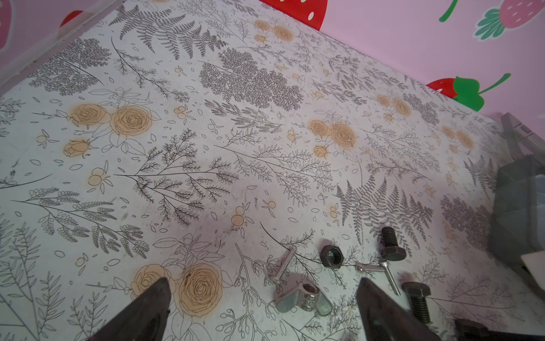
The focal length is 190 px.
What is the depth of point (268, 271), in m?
0.188
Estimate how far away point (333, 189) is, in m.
0.246
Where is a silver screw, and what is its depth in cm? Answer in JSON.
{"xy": [383, 262], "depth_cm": 21.7}
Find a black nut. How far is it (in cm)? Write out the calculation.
Location: (332, 257)
Edge pixels: (319, 255), (343, 258)
Size in pixels = sqrt((343 - 319)^2 + (258 - 255)^2) = 24 px
Physical size: about 2.6 cm
Distance from the camera = focal length * physical size / size in pixels = 190 * 2.6 / 24 = 20.6 cm
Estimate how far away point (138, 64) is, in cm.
24.9
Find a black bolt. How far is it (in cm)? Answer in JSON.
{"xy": [417, 290], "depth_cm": 20.1}
